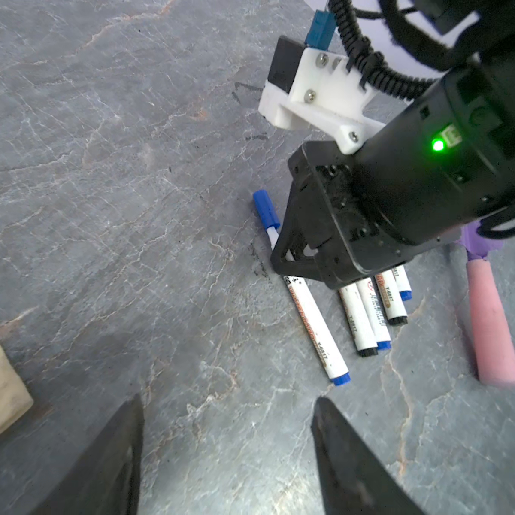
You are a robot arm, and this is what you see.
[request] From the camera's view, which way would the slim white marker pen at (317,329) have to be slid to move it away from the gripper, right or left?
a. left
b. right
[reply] b. right
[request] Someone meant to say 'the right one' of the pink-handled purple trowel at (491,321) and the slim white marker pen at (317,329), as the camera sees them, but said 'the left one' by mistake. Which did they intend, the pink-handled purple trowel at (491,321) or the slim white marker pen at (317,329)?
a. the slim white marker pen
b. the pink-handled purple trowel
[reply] b. the pink-handled purple trowel
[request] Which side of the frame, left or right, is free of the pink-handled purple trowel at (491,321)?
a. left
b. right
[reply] a. left
